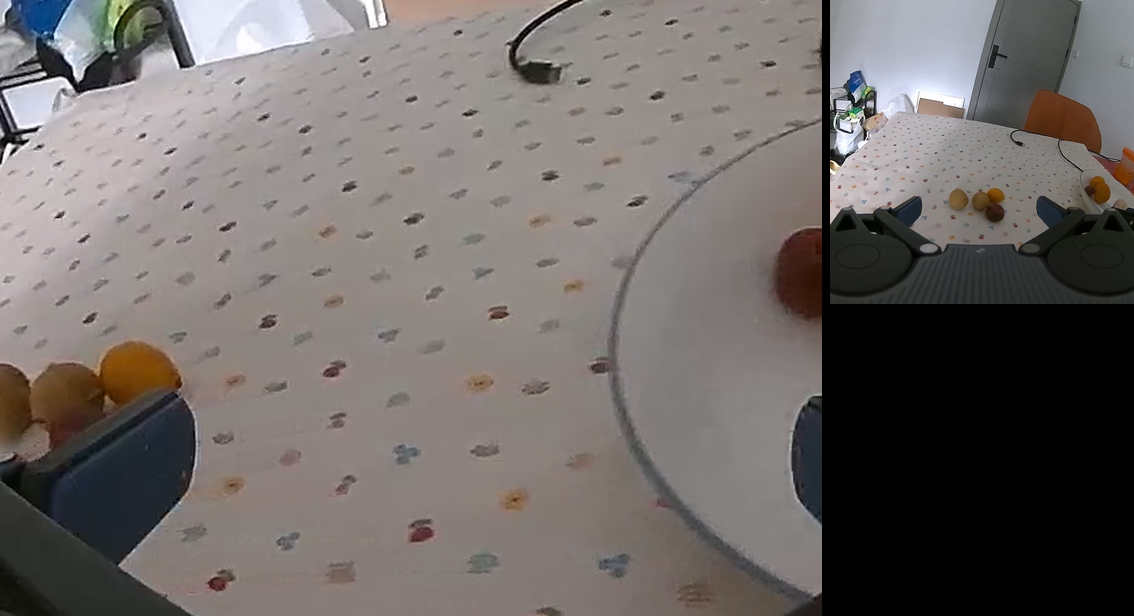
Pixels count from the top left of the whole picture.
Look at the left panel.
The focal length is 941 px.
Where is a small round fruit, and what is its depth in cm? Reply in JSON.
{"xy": [812, 273], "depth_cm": 25.1}
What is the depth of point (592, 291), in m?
0.299
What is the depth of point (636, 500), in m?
0.221
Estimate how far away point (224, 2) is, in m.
1.911
